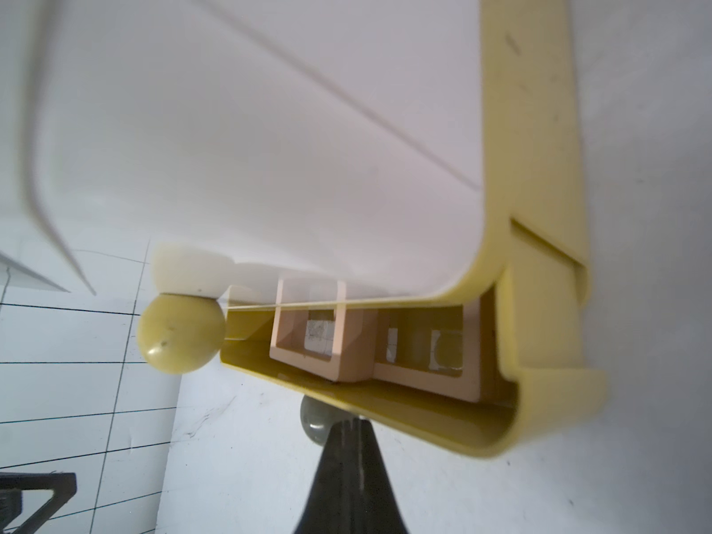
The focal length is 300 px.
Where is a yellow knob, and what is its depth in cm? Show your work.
Pixel: (182, 323)
Opposite edges: (176, 373), (184, 295)
Span in pixels = √((184 − 176)² + (373 − 295)²) = 78 px
True span ≈ 2.5 cm
Depth = focal length × true span ÷ span in pixels = 300 × 2.5 ÷ 78 = 9.6 cm
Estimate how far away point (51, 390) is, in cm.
47.8
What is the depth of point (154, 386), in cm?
56.2
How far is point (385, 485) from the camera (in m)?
0.067
